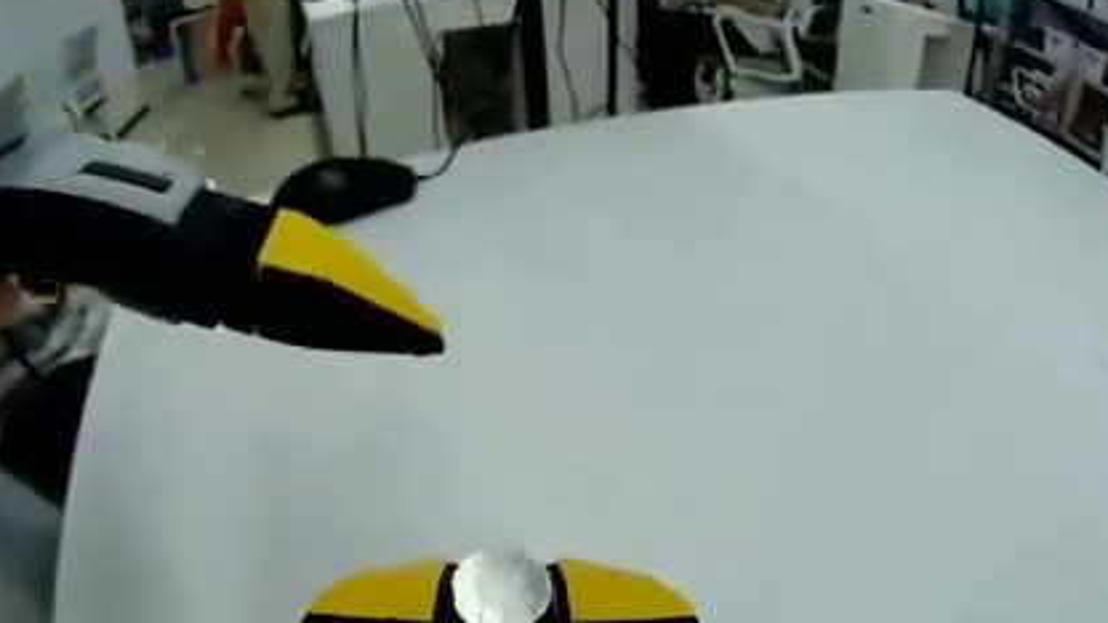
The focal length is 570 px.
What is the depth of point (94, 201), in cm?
10.6
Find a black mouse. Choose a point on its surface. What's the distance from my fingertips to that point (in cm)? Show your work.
Where the fingertips would meet: at (505, 573), depth ≈ 12.5 cm
Black mouse: at (334, 190), depth ≈ 36.7 cm
Forward = object depth - fingertip depth = 36.7 - 12.5 = 24.2 cm
Right of the fingertips ≈ -10.9 cm
Down from the fingertips ≈ -14.7 cm
Straight-line distance = √(forward² + right² + down²) = √(24.2² + (-10.9)² + (-14.7)²) = 30.3 cm
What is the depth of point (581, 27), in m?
1.761
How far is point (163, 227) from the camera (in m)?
0.110
